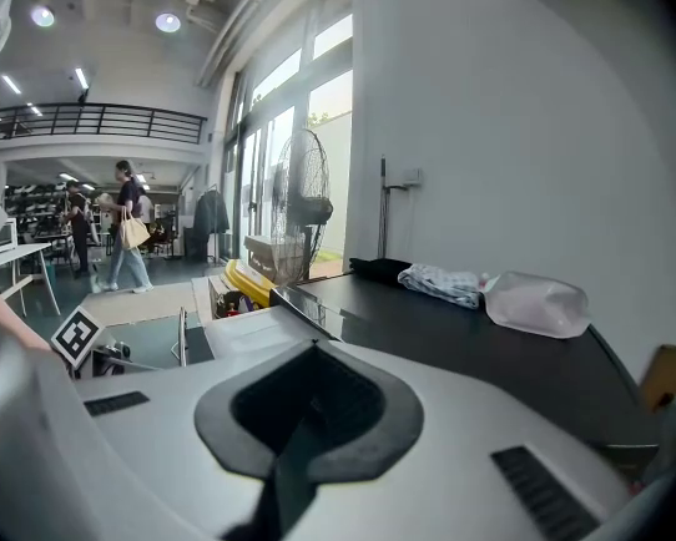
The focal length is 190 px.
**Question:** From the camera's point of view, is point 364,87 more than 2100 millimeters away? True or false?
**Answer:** False.

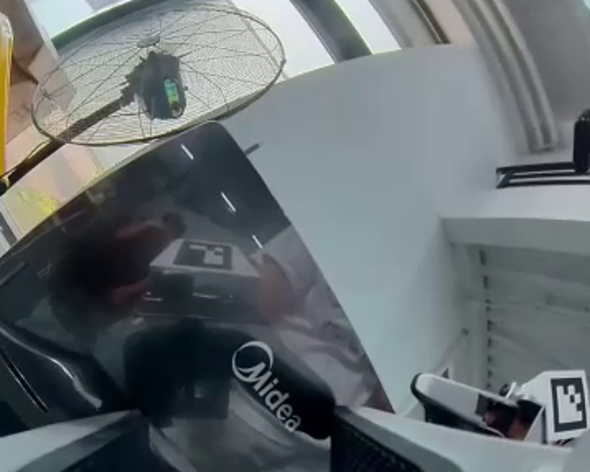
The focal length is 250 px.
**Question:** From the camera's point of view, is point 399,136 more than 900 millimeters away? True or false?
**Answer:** True.

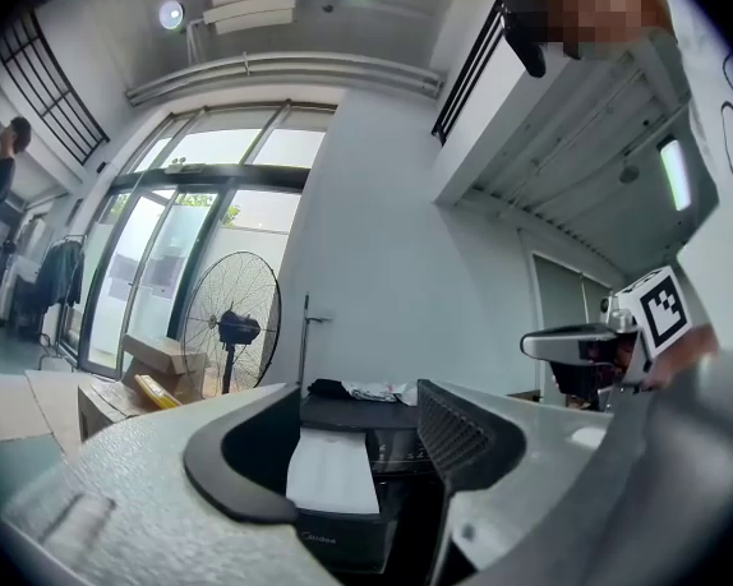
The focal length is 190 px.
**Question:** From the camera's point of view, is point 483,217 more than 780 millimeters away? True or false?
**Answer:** True.

